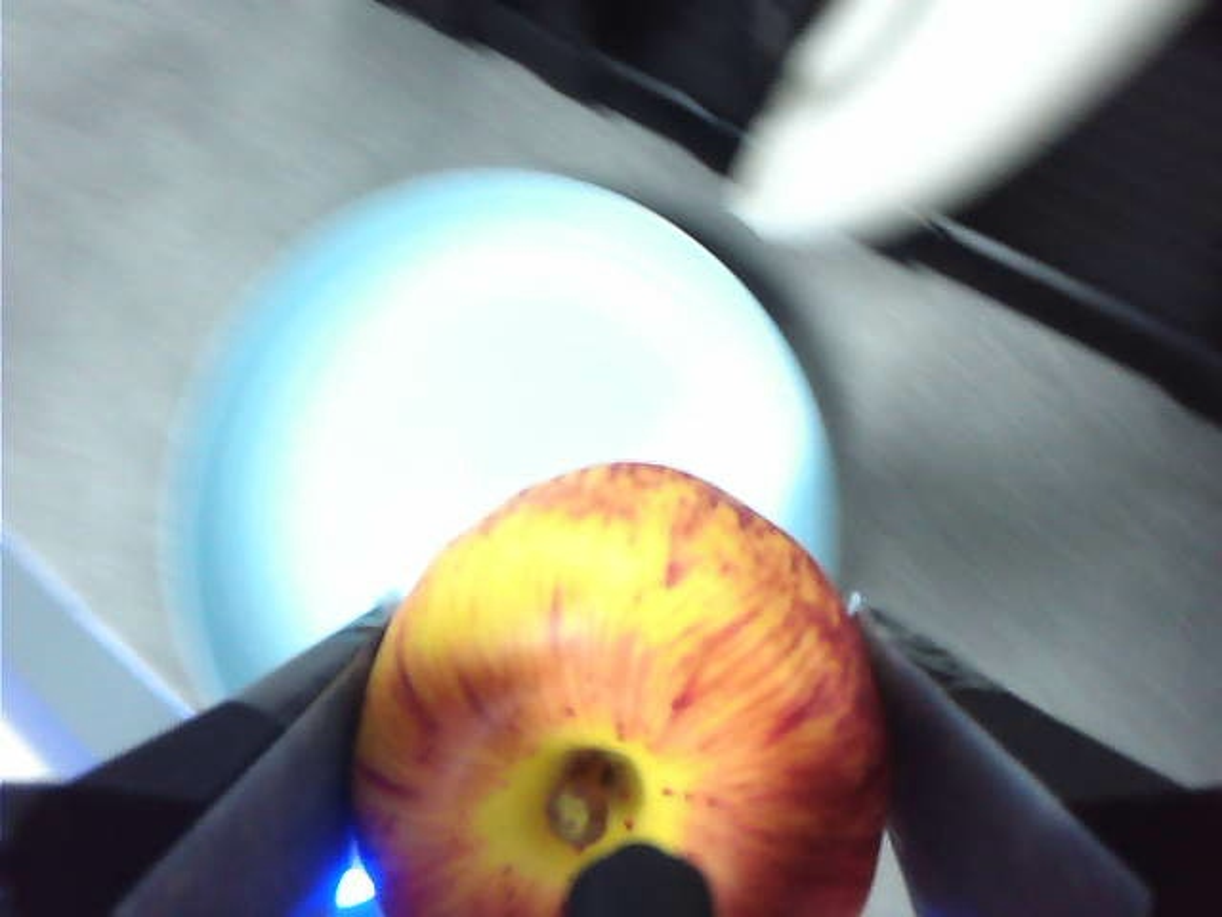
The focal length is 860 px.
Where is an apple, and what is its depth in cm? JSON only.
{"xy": [625, 663], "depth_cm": 9.0}
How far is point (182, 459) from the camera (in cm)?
29.6
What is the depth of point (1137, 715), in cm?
22.4
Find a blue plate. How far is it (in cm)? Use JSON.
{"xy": [478, 335], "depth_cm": 27.9}
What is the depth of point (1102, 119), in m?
0.245
